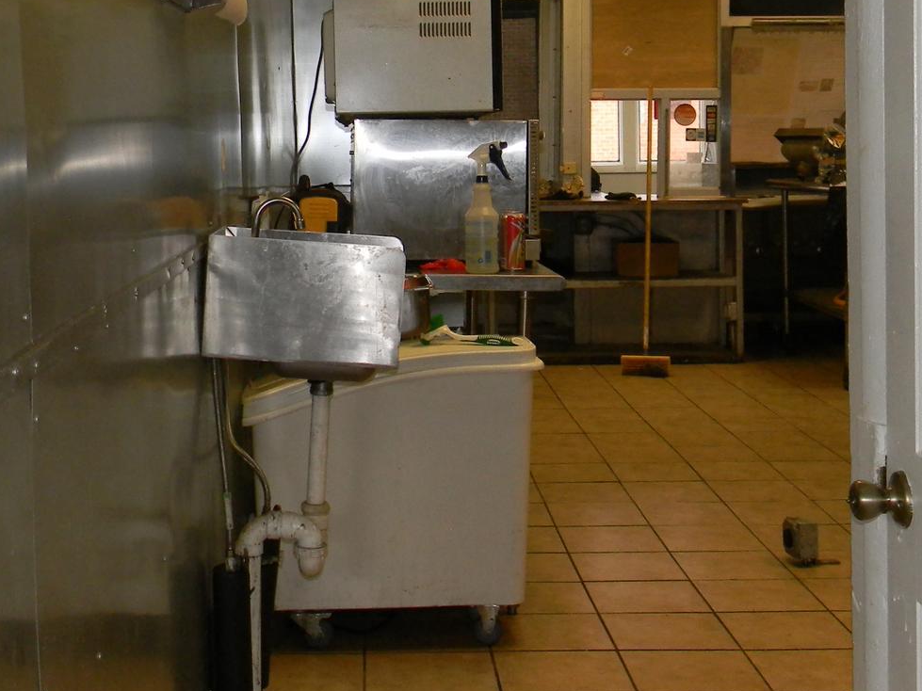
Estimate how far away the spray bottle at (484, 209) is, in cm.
408.0
